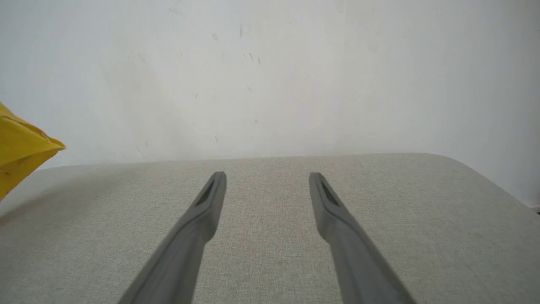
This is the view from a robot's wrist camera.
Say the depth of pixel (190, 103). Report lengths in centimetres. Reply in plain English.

The depth of pixel (190, 103) is 56.9 centimetres.

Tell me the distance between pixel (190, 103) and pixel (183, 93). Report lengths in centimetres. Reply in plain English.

The distance separating pixel (190, 103) and pixel (183, 93) is roughly 3.0 centimetres.

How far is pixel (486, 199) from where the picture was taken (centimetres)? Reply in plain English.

Judging by eye, pixel (486, 199) is 28.6 centimetres from the camera.

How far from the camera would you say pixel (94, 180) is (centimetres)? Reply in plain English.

The z-distance from the camera to pixel (94, 180) is 42.3 centimetres.

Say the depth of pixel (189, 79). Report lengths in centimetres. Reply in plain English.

Measured from the camera, pixel (189, 79) is 53.9 centimetres away.

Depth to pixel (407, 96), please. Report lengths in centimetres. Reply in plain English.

The distance from the camera to pixel (407, 96) is 50.5 centimetres.

